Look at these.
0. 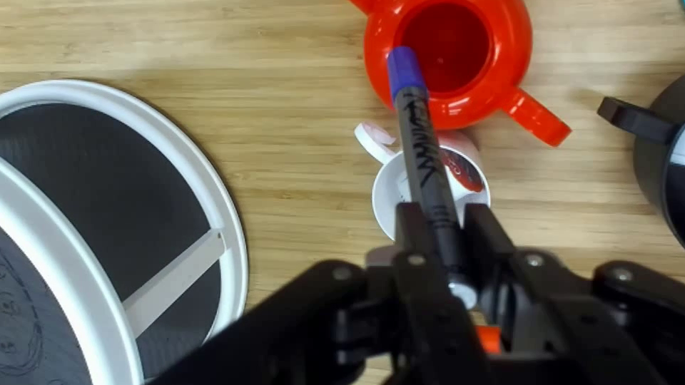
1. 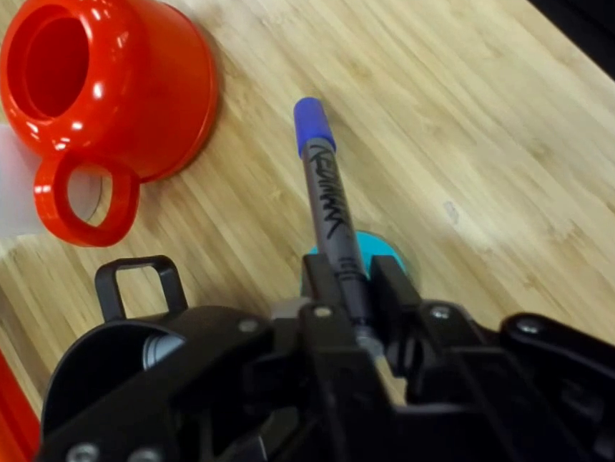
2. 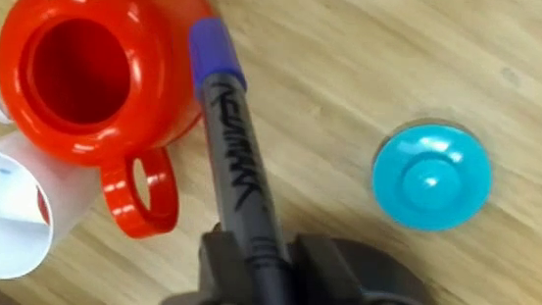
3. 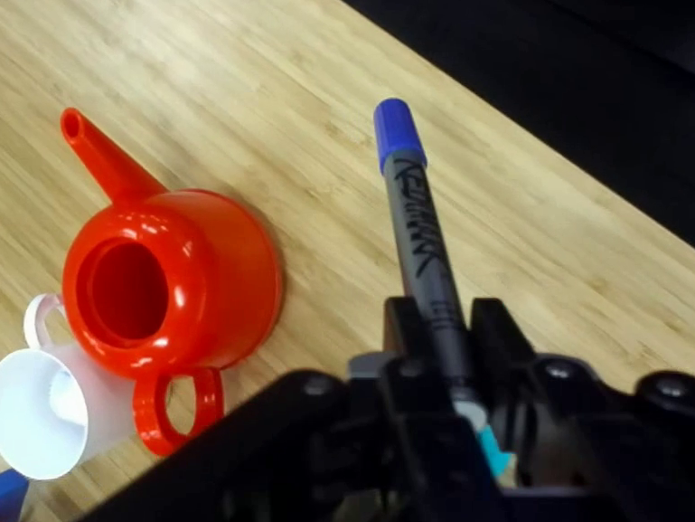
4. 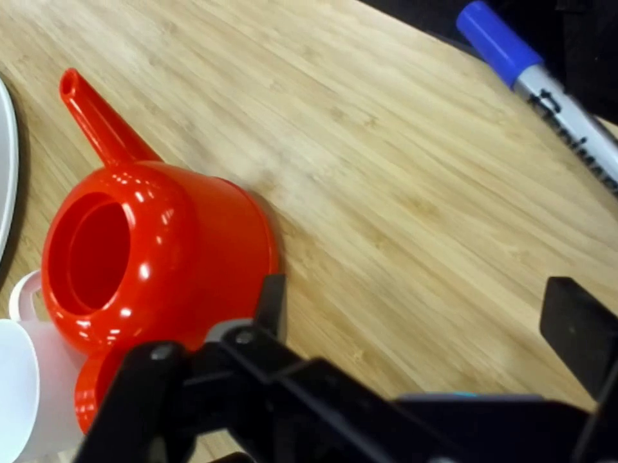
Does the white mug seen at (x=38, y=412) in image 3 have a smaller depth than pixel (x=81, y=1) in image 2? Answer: Nope
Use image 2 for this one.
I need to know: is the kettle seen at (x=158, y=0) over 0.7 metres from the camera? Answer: Nope
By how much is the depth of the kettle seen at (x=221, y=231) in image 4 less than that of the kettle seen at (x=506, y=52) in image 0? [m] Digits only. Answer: 0.061
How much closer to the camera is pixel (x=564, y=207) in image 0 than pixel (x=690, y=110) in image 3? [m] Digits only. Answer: 0.606
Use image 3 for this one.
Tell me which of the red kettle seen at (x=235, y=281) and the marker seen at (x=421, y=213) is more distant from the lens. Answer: red kettle
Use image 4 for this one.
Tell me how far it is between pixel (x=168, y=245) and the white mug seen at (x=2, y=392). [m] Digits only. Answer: 0.155
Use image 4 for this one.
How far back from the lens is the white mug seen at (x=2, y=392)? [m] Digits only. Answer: 0.269
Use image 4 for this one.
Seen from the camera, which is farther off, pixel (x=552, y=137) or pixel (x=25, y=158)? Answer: pixel (x=25, y=158)
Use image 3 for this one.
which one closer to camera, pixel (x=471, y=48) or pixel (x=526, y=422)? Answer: pixel (x=526, y=422)
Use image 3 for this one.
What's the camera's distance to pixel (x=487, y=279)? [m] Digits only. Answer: 0.355
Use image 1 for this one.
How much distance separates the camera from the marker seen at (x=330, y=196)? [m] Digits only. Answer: 0.193
